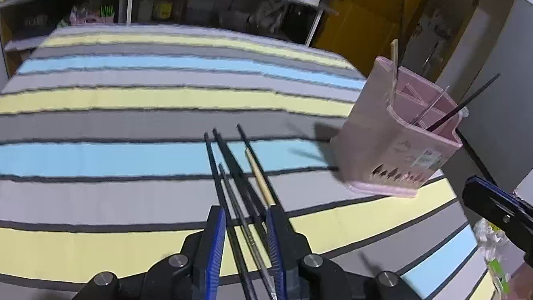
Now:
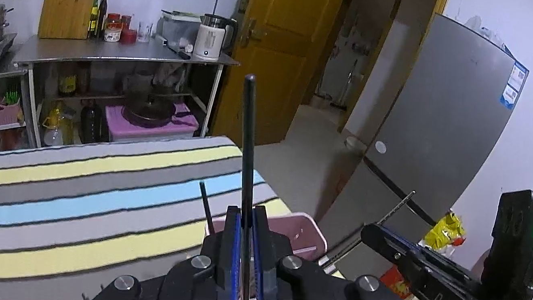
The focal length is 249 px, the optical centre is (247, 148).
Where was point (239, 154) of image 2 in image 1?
[354, 69]
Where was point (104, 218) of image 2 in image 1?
[240, 76]
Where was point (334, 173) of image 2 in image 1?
hidden
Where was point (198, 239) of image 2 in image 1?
[333, 112]
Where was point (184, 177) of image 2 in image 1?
[311, 69]
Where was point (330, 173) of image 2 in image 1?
hidden
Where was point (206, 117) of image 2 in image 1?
hidden
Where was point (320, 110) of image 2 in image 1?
hidden
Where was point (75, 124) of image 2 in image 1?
hidden
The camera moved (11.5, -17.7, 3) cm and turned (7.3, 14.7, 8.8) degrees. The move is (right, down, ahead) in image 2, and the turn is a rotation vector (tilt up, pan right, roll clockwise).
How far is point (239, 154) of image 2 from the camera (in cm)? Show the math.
In image 1: (354, 69)
Lens distortion: too large to triangulate
Depth ≈ 65.3 cm
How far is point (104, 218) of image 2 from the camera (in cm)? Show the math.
In image 1: (240, 76)
Lens distortion: too large to triangulate
Depth ≈ 36.0 cm
